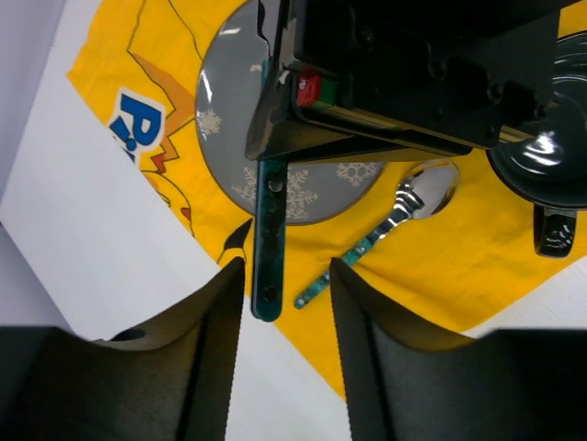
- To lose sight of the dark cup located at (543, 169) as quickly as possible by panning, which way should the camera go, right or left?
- left
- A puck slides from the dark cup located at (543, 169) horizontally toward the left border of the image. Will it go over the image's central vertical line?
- yes
